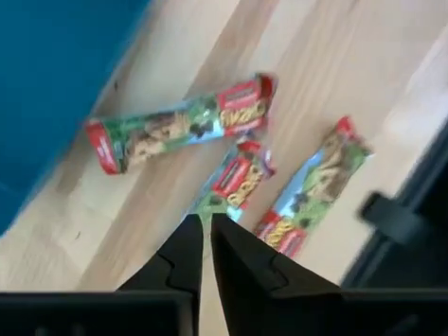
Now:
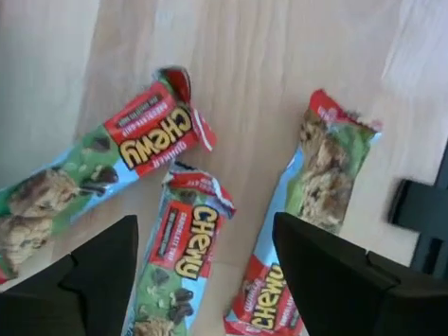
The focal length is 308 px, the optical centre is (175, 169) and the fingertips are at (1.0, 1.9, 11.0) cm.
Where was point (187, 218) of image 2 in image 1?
[245, 169]
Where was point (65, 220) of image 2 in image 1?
[171, 146]
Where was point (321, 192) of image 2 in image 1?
[327, 179]
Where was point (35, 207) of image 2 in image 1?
[160, 132]
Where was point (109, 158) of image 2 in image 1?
[213, 116]
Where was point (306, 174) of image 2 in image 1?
[322, 165]
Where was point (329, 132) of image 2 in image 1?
[344, 144]
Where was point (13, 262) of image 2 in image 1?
[129, 162]
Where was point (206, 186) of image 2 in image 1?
[260, 154]
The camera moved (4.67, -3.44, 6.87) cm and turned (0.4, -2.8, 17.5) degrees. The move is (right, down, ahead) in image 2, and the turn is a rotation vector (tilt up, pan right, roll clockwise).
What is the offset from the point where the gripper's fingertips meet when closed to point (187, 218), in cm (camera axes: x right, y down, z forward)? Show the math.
Same point in image 1: (245, 169)
Lens distortion: small
With the camera's turn undone = (245, 169) rotated by (-0.4, 2.8, -17.5) degrees = (258, 148)
Parallax in x = 258 − 187 = 71 px
Pixels from centre = 258 − 175 = 83 px
Depth = (focal length × move right − pixels from centre × move ahead) ÷ parallax = (308 × 4.67 − 83 × 6.87) ÷ 71 = (1438.36 − 570.21) ÷ 71 = 868.15 ÷ 71 = 12.2 cm
Right of the camera = (x − centre x) × depth ÷ focal length = (187 − 175) × 12.2 ÷ 308 = 0.5 cm
Down from the camera = (y − centre y) × depth ÷ focal length = (218 − 169) × 12.2 ÷ 308 = 1.9 cm
Offset = (right, down, depth) − fingertips = (0.5, 1.9, 12.2) − (1.0, 1.9, 11.0) = (-0.5, 0.0, 1.2) cm
Between the fingers? maybe
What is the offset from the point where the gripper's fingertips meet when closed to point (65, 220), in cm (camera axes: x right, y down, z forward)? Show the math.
Same point in image 1: (171, 146)
Lens distortion: small
With the camera's turn undone = (171, 146) rotated by (-0.4, 2.8, -17.5) degrees = (179, 148)
Parallax in x = 179 − 65 = 114 px
Pixels from centre = 179 − 175 = 4 px
Depth = (focal length × move right − pixels from centre × move ahead) ÷ parallax = (308 × 4.67 − 4 × 6.87) ÷ 114 = (1438.36 − 27.48) ÷ 114 = 1410.88 ÷ 114 = 12.4 cm
Right of the camera = (x − centre x) × depth ÷ focal length = (65 − 175) × 12.4 ÷ 308 = -4.4 cm
Down from the camera = (y − centre y) × depth ÷ focal length = (220 − 169) × 12.4 ÷ 308 = 2.1 cm
Offset = (right, down, depth) − fingertips = (-4.4, 2.1, 12.4) − (1.0, 1.9, 11.0) = (-5.4, 0.2, 1.4) cm
Between the fingers? no
